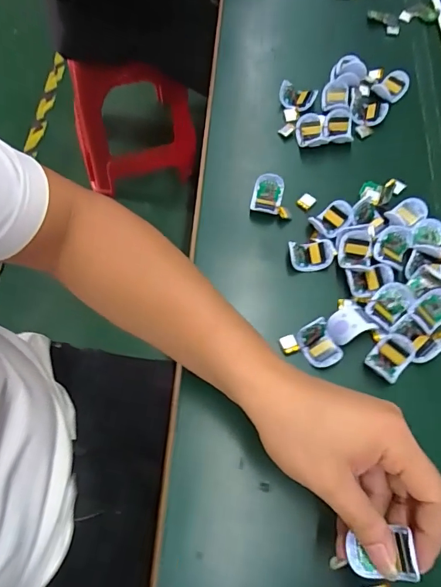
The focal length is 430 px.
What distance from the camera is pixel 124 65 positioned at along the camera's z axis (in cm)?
101.9

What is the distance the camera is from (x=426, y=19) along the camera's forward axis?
1.972ft

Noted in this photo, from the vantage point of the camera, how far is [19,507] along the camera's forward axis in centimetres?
34.4

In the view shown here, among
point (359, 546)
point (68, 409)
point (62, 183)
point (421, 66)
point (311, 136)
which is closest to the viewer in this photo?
point (359, 546)

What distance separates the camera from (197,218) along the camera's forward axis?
0.694 meters

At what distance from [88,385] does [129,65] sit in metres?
0.816

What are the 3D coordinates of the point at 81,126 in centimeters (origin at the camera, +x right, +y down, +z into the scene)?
(-39.8, -47.0, 120.2)

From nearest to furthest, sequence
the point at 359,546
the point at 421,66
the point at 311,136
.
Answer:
the point at 359,546
the point at 311,136
the point at 421,66

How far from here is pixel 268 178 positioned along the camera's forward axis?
1.535ft

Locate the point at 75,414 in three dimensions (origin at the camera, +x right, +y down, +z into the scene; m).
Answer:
(-0.160, 0.133, 0.455)

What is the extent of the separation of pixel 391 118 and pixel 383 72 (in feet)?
0.220

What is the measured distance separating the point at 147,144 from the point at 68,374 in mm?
982

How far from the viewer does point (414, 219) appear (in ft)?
1.534

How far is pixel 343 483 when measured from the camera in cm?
26.7

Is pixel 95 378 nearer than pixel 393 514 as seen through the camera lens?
No

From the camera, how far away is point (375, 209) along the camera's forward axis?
0.468m

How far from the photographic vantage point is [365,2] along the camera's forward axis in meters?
0.617

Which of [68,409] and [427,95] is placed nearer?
[68,409]

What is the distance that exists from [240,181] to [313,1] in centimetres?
26.7

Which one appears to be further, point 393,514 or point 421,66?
point 421,66

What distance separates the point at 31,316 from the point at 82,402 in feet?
0.472

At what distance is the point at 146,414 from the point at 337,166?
0.363 meters

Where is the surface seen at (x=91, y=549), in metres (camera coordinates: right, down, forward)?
(-0.135, 0.265, 0.428)
